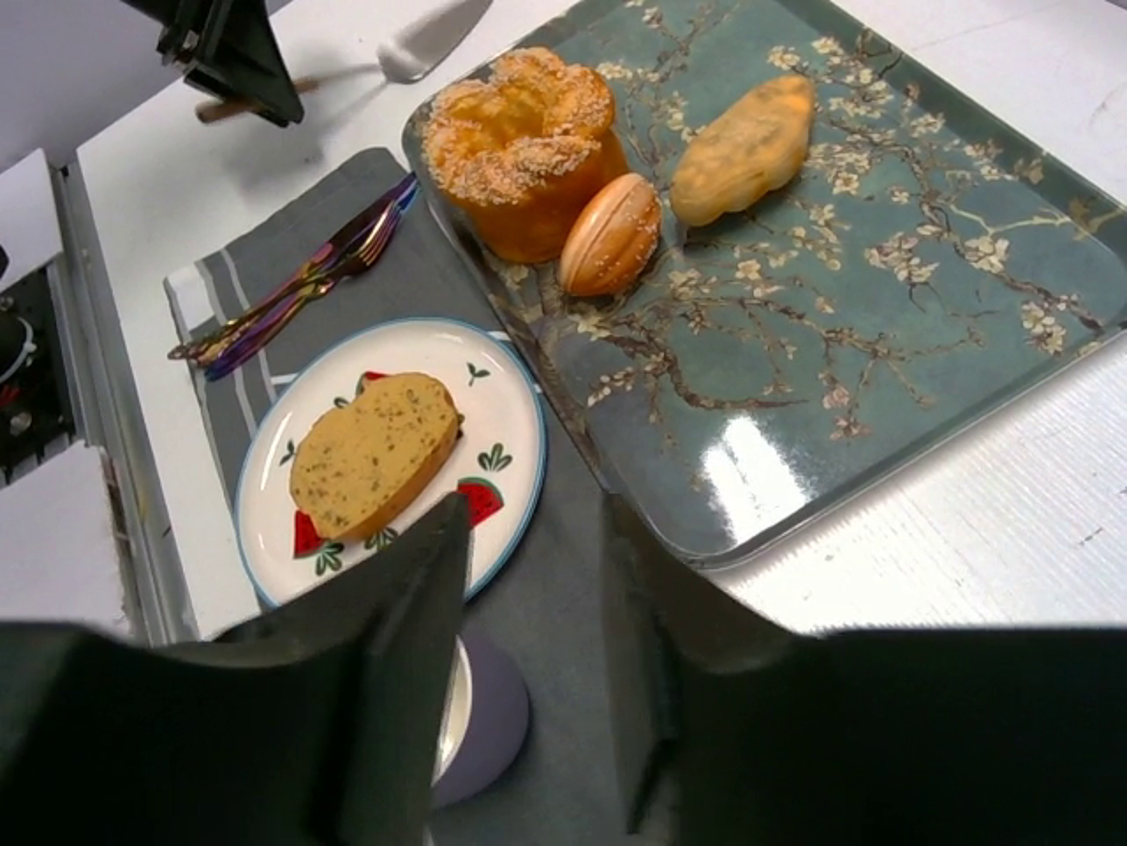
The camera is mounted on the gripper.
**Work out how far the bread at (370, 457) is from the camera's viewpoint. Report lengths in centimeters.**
About 40.6 centimeters

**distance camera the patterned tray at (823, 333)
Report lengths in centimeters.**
About 38.5 centimeters

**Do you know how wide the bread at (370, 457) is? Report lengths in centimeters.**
About 10.8 centimeters

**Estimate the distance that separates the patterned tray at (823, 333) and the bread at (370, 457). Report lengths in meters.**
About 0.269 meters

